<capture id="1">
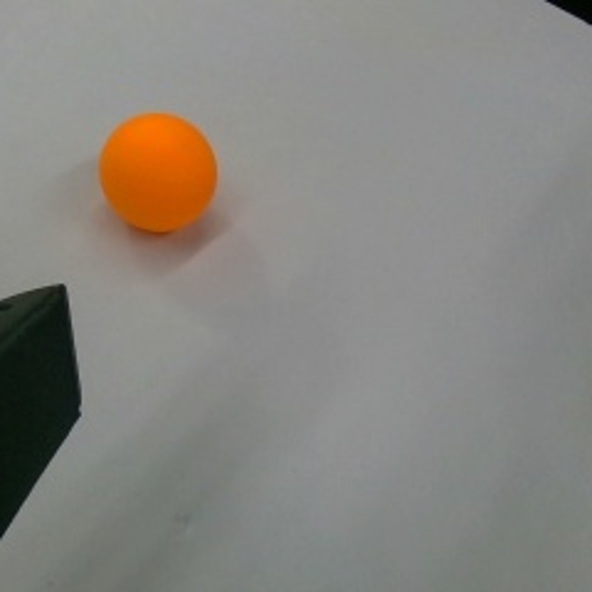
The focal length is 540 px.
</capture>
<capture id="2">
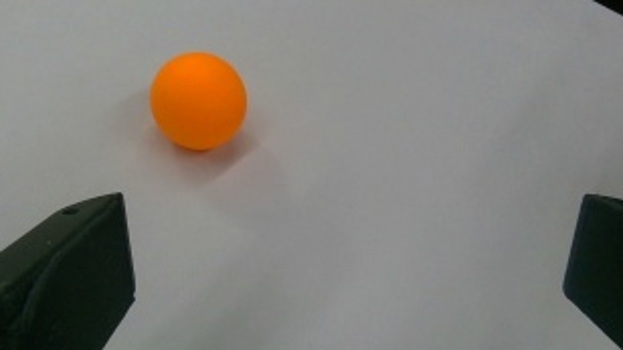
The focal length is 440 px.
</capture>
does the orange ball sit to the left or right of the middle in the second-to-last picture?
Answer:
left
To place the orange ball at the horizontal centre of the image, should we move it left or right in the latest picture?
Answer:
right
